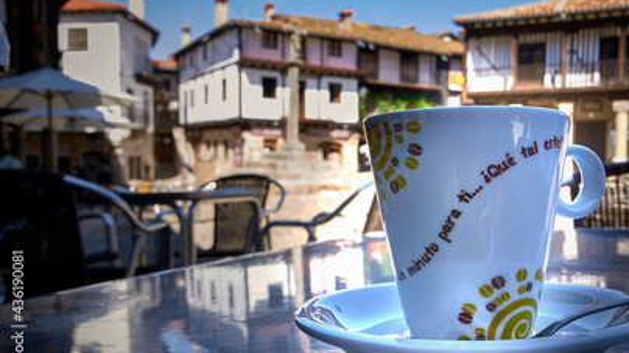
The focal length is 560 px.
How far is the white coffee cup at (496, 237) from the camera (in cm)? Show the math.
Edge pixels: (376, 195), (603, 195)
Actual size ≈ 16.8 cm
Size in pixels = 603 - 376 = 227 px
Distance = focal length · actual size / size in pixels = 560 · 16.8 / 227 = 41.4 cm
